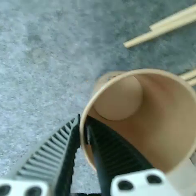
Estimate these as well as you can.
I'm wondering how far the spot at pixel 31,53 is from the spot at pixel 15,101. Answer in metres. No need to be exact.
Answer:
0.05 metres
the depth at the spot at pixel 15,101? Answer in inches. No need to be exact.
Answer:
8 inches
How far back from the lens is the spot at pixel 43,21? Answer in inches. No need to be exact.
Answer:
6 inches
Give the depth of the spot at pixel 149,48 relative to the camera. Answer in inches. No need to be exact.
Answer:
7 inches
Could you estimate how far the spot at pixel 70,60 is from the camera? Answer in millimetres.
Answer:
175 millimetres
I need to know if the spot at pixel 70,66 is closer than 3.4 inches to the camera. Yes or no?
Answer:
no
